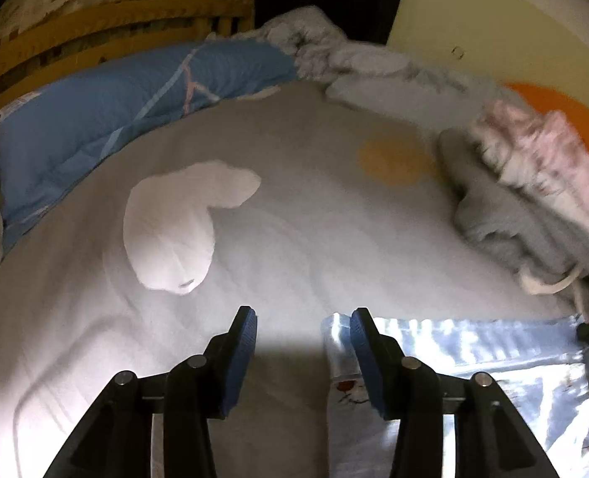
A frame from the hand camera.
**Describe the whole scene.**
A gripper with two black fingers reaches over a bed covered with a grey sheet that has a pale printed shape on it. A blue pillow or cushion lies by a wooden headboard, and rumpled and piled fabrics sit at the back and right. A shiny, pale bluish item lies close to the gripper at the lower right.

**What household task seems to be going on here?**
Tidying a bed

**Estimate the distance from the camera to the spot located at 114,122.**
223 mm

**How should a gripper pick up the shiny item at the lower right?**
Pinch it gently by an edge and lift slowly, as it looks thin and flexible.

